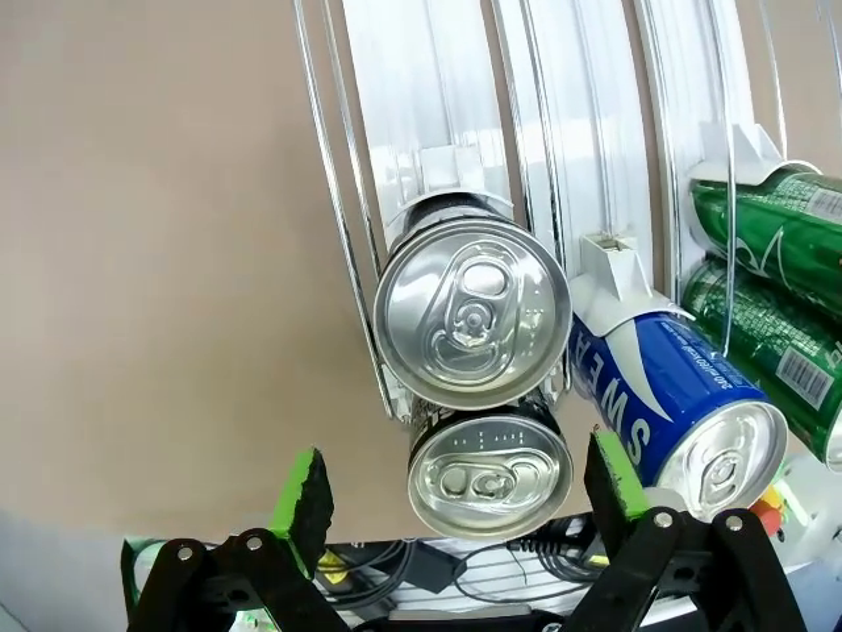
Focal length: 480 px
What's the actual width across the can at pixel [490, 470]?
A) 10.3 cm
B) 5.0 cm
B
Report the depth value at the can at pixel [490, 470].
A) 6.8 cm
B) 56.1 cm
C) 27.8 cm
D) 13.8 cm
D
